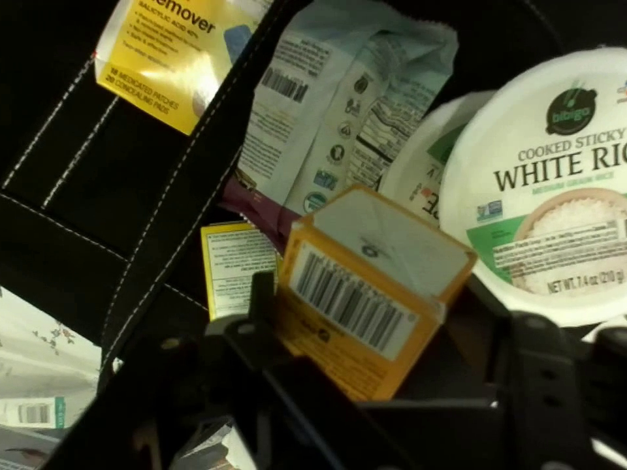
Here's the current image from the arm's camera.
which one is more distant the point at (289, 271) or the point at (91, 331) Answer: The point at (91, 331)
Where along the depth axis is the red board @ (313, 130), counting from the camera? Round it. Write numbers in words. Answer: No red board in this image
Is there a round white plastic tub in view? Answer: Yep
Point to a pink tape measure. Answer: No pink tape measure in view
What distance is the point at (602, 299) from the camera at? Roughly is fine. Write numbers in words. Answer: Two hundred fifty-nine millimetres
